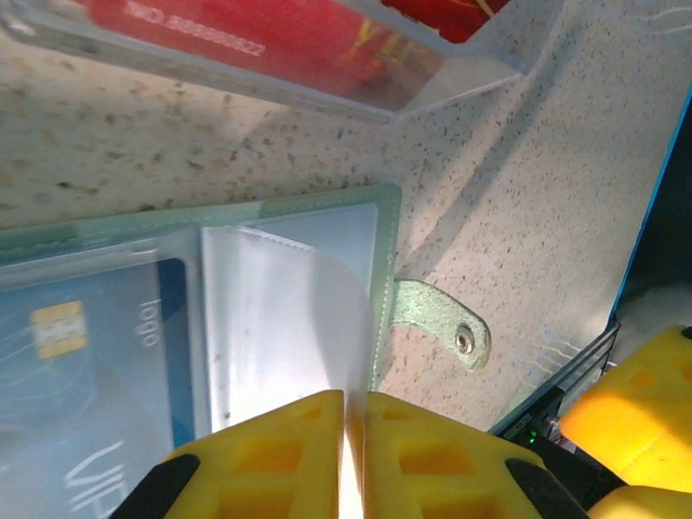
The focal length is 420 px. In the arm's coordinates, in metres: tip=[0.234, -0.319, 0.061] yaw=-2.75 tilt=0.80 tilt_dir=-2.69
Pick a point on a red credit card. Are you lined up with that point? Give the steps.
Red credit card: pixel (316, 43)
Going straight down, the gripper lands at: (250, 338)
Error right in the picture: about 0.017 m
Error up in the picture: about 0.075 m
Picture right, in the arm's axes = (cos(yaw), sin(yaw)) = (cos(-2.75), sin(-2.75)) = (-0.924, -0.382)
Picture up, in the arm's axes = (-sin(yaw), cos(yaw)) = (0.382, -0.924)
Move = error right * picture right + error up * picture up = 0.017 * (-0.924, -0.382) + 0.075 * (0.382, -0.924) = (0.013, -0.076) m
Goal = tip + move = (0.234, -0.319) + (0.013, -0.076) = (0.247, -0.395) m
Length of the move = sqrt(0.013^2 + (-0.076)^2) = 0.077 m
Lined up (within 0.02 m)? 0.077 >= 0.02, so no
